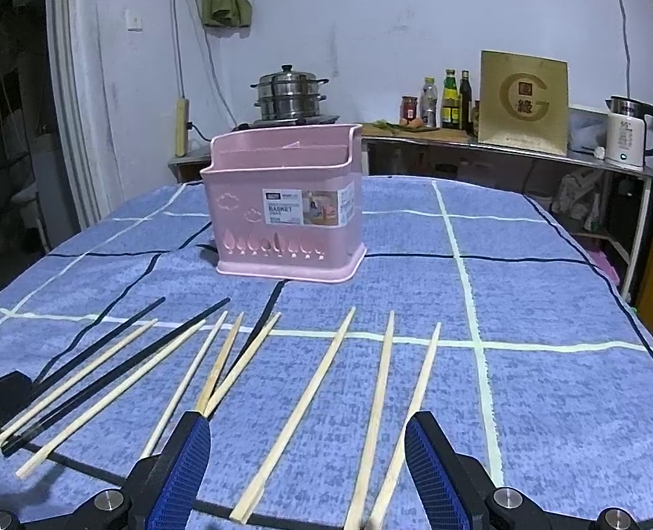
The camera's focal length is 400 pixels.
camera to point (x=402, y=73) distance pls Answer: Its depth is about 156.4 centimetres.
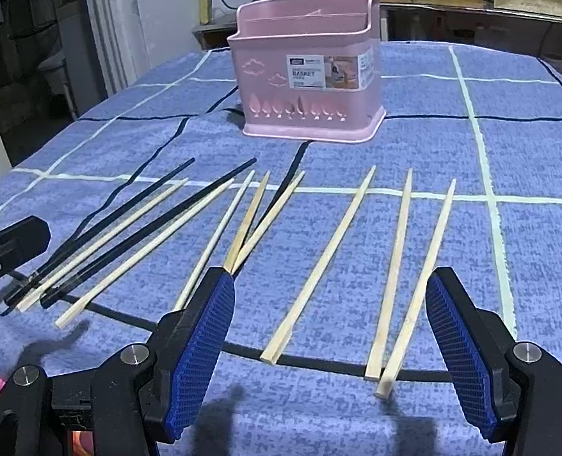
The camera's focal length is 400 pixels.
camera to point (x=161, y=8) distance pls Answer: Its depth is about 123.9 centimetres.
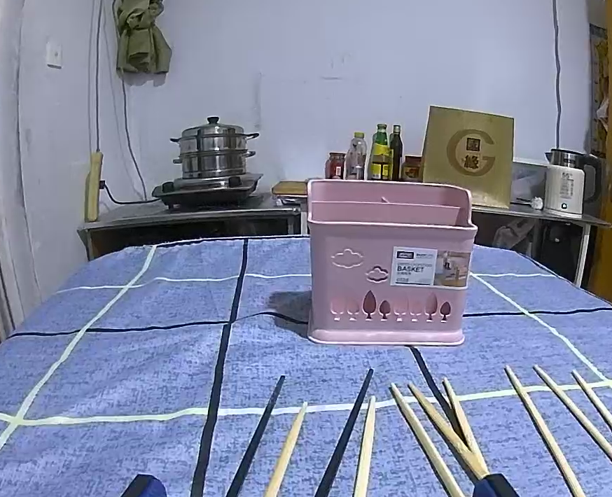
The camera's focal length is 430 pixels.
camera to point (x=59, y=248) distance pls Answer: Its depth is about 121.7 centimetres.
